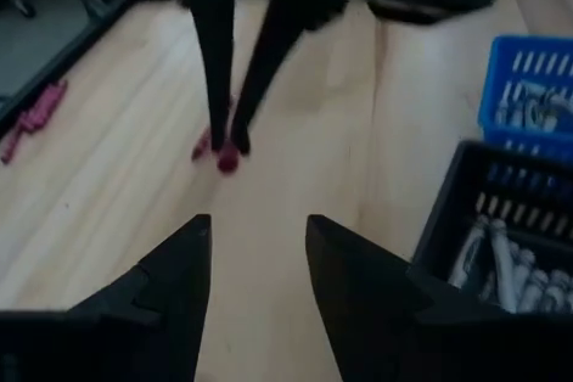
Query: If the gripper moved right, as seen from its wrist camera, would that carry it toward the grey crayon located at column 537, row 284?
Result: Yes.
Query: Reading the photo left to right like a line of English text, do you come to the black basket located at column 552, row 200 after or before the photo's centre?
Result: After.
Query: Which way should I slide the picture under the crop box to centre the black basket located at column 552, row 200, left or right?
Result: Left.
